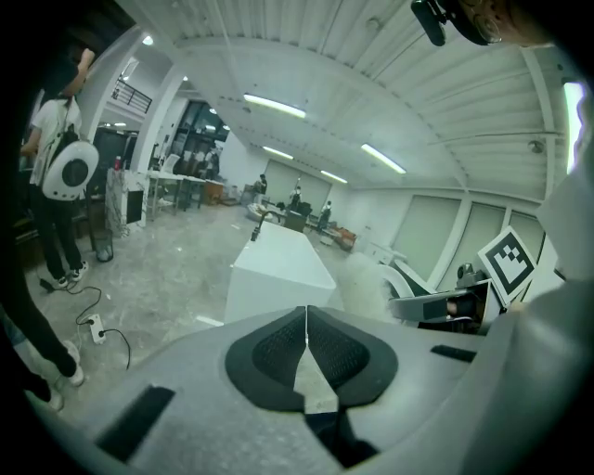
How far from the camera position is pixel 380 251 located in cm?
347.4

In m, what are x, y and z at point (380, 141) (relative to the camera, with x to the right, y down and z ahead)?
(1.653, -2.044, 2.387)

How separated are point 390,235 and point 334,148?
9.983 ft

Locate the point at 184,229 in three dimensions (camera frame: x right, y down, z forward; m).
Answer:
(-1.968, -0.148, 1.965)

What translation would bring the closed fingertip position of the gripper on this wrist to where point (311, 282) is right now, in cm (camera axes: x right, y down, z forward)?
(6.0, 24.7, 82.0)

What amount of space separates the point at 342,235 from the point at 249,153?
5566 millimetres

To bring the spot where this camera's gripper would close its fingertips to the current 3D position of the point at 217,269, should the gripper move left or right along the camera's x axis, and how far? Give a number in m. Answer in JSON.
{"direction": "left", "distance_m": 0.995}

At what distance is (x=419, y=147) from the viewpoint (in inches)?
73.94

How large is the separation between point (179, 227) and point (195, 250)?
0.782 m

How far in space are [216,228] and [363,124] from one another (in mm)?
3505

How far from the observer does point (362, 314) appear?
0.164 m

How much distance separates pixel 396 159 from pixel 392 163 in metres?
0.479

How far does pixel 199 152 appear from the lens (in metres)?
5.602

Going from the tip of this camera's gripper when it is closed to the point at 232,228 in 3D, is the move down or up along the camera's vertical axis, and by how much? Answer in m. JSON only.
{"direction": "up", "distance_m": 0.266}

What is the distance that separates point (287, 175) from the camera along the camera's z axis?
618.8 centimetres

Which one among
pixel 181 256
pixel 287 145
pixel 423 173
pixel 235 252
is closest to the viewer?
pixel 181 256

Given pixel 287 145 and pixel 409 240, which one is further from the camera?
pixel 287 145

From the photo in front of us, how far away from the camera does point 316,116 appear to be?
2.400m

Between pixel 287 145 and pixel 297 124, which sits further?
pixel 287 145

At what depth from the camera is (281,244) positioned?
1455mm

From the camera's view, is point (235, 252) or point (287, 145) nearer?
point (235, 252)

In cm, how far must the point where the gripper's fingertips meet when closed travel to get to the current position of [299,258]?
117.7

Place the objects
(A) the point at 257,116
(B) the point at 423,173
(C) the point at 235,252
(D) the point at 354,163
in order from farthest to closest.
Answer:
(D) the point at 354,163
(A) the point at 257,116
(B) the point at 423,173
(C) the point at 235,252

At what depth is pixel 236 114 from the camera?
10.075 feet

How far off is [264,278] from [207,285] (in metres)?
0.820

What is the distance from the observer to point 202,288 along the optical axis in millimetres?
1148

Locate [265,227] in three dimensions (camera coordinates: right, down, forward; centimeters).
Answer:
(-47.9, -14.4, 186.4)
